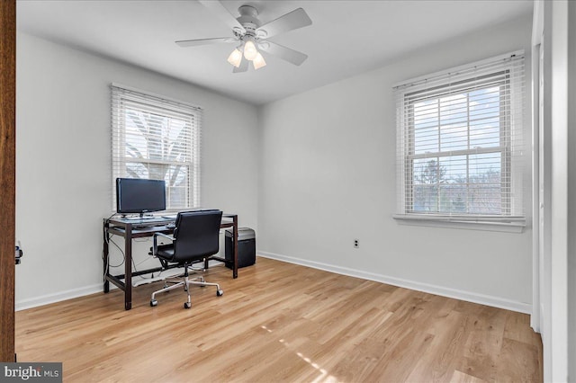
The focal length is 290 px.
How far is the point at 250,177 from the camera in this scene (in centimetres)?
494

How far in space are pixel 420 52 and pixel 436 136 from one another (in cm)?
95

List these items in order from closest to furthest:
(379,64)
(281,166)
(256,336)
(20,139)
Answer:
(256,336), (20,139), (379,64), (281,166)

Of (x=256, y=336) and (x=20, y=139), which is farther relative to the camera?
(x=20, y=139)

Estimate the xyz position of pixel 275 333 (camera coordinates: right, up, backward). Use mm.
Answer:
(-95, -1112, -2244)

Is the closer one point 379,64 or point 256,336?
point 256,336

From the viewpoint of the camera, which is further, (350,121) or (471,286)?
(350,121)

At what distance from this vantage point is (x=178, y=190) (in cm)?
391

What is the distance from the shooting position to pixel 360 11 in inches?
95.4

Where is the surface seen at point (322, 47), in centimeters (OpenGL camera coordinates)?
(37, 153, -303)

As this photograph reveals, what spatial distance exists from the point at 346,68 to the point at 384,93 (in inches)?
22.1

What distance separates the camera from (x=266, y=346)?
2.05 meters

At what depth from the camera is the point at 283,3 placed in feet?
7.55

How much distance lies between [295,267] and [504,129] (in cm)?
299

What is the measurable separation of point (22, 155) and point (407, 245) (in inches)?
159

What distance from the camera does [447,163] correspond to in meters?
3.02

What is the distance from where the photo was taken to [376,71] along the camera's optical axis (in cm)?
355

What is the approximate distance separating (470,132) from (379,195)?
3.81 ft

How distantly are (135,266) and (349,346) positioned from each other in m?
2.70

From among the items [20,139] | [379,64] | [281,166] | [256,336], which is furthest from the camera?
[281,166]

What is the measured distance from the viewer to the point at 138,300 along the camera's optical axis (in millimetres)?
2934

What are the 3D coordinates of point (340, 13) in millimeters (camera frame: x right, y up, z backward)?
(453, 1531, -2463)

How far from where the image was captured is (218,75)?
3701 millimetres
